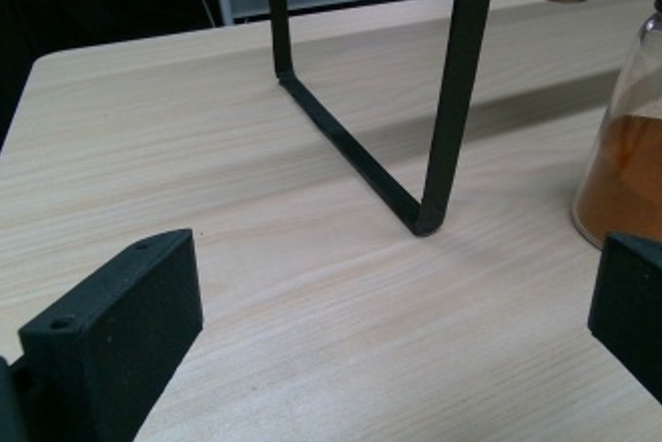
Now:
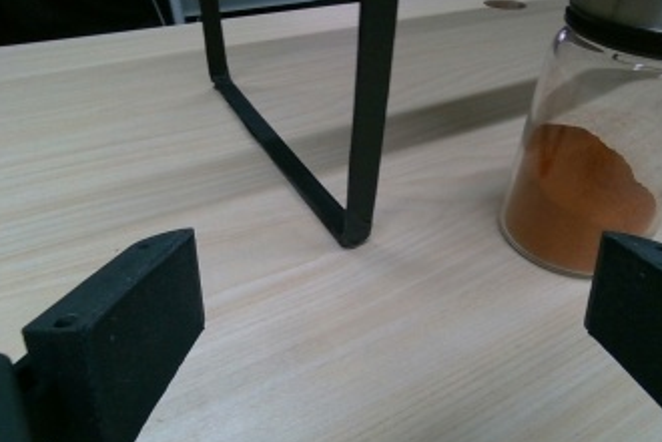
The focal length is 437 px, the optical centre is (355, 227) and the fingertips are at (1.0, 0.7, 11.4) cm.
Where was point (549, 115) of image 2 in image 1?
[630, 106]
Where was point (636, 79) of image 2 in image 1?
out of view
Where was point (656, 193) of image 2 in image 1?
out of view
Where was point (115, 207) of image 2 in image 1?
[195, 194]
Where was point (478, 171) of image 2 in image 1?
[548, 164]
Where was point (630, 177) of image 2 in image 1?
out of view
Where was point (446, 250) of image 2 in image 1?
[518, 240]
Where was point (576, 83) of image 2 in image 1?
out of view
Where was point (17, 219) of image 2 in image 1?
[107, 204]
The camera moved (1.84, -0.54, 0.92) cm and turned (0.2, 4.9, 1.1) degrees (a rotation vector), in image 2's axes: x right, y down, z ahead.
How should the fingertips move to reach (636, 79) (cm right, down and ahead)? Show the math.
Match in image 1: out of view, so can't triangulate
Depth ≈ 16.3 cm
Right of the camera = (x - centre x) * depth / focal length = (636 - 355) * 16.3 / 437 = 10.5 cm
Down from the camera = (y - centre y) * depth / focal length = (79 - 227) * 16.3 / 437 = -5.5 cm
Offset = (right, down, depth) - fingertips = (10.5, -5.5, 16.3) - (1.0, 0.7, 11.4) = (9.5, -6.2, 4.9) cm
Would closing now pinch that exact spot? no
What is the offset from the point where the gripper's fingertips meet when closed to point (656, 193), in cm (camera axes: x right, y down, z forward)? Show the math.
Match in image 1: out of view, so can't triangulate
Depth ≈ 18.7 cm
Right of the camera = (x - centre x) * depth / focal length = (656 - 355) * 18.7 / 437 = 12.9 cm
Down from the camera = (y - centre y) * depth / focal length = (193 - 227) * 18.7 / 437 = -1.5 cm
Offset = (right, down, depth) - fingertips = (12.9, -1.5, 18.7) - (1.0, 0.7, 11.4) = (11.9, -2.2, 7.3) cm
Would closing now pinch that exact spot? no
